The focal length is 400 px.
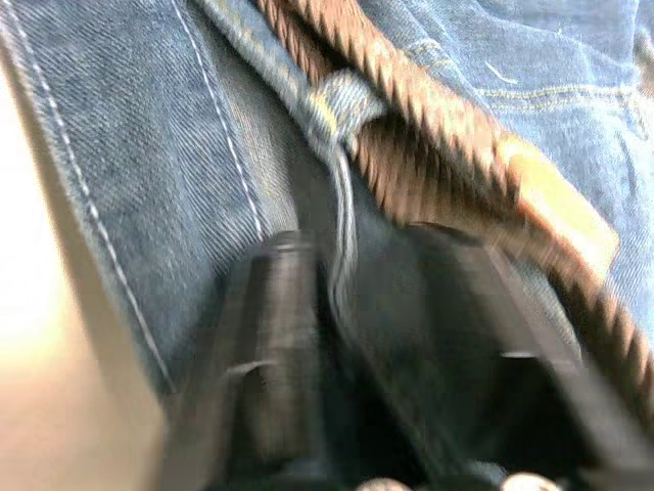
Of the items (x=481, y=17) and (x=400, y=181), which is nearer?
(x=400, y=181)

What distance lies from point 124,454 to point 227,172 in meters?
0.066

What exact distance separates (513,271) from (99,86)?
0.092 metres

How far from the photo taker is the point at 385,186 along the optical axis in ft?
0.325

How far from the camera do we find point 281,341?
6.0 cm

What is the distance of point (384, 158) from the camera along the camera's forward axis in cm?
9.7

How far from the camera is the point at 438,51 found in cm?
10.6

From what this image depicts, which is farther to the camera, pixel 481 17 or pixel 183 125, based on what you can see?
pixel 481 17

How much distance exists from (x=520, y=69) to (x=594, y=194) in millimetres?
51

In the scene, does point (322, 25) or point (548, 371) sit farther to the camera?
point (322, 25)

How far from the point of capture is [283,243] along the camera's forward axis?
0.083 meters

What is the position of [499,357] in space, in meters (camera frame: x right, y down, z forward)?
(0.025, 0.018, 0.059)

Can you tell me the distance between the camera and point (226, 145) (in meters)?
0.097

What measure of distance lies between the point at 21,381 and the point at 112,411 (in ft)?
0.063

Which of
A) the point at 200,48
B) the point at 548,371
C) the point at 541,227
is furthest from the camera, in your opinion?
the point at 200,48

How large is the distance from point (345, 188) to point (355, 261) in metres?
0.018

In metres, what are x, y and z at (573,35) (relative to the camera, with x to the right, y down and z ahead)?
(0.099, -0.082, 0.162)

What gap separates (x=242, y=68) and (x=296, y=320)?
0.071 metres

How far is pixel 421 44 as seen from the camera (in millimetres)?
104

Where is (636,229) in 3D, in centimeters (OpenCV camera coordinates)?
(10.1, -0.2, 13.2)

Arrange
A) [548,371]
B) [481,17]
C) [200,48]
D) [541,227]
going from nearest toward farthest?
[548,371] → [541,227] → [200,48] → [481,17]

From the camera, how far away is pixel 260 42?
9.9cm

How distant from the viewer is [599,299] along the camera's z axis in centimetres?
7.4
